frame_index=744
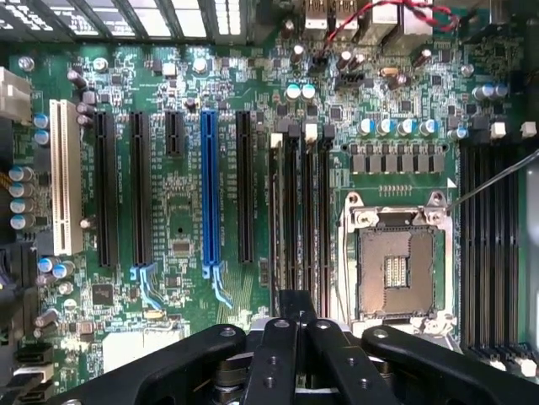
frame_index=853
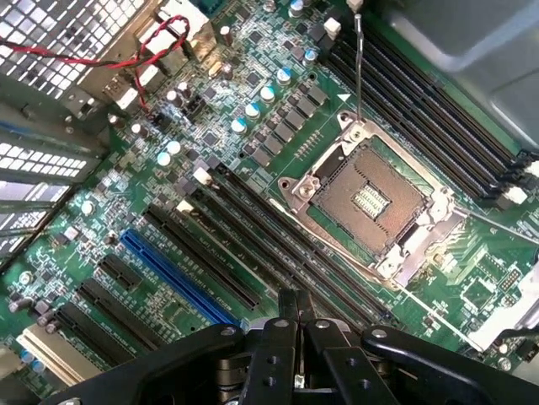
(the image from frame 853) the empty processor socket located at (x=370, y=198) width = 6 cm
